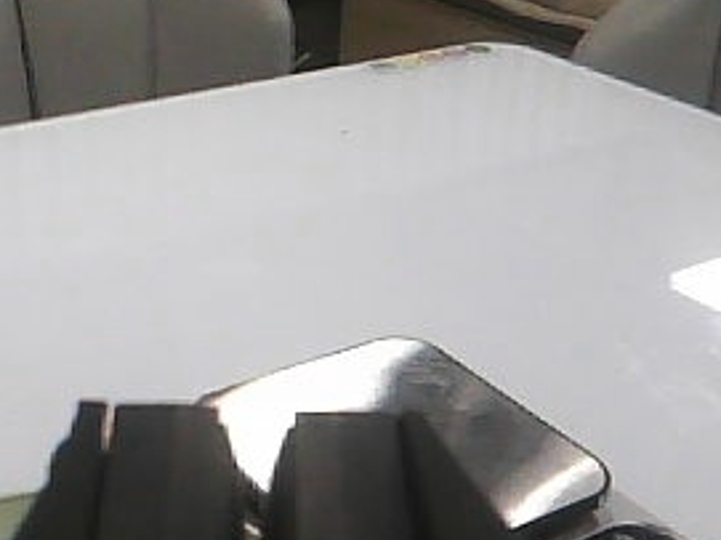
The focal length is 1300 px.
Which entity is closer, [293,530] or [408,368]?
[293,530]

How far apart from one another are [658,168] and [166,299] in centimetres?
40.4

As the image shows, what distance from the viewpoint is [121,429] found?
0.110 metres

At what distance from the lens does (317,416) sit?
0.119m

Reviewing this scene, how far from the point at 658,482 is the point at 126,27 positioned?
837 millimetres

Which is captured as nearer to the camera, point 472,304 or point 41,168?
point 472,304

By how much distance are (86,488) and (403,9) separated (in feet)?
6.313

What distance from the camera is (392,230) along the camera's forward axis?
834 mm

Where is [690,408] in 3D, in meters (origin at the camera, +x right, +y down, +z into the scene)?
(0.162, 0.068, 0.668)

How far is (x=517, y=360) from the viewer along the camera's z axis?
2.293 feet

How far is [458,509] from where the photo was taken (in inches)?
3.98

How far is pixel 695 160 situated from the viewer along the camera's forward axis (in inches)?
38.49

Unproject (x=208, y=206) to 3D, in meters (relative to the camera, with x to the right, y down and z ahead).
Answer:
(-0.099, -0.042, 0.850)

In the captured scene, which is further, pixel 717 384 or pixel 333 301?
pixel 333 301

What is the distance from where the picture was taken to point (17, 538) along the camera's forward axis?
0.095 m

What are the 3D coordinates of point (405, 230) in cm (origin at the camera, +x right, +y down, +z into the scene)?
(2.9, -2.6, 83.6)

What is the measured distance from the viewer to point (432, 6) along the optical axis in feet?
6.341

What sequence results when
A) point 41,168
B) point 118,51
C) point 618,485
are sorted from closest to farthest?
point 618,485 < point 41,168 < point 118,51

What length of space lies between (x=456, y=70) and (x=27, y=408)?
620 mm

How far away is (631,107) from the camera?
1.080 m

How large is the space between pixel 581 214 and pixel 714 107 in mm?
409

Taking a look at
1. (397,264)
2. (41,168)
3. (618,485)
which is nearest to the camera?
(618,485)

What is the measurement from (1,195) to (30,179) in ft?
0.101
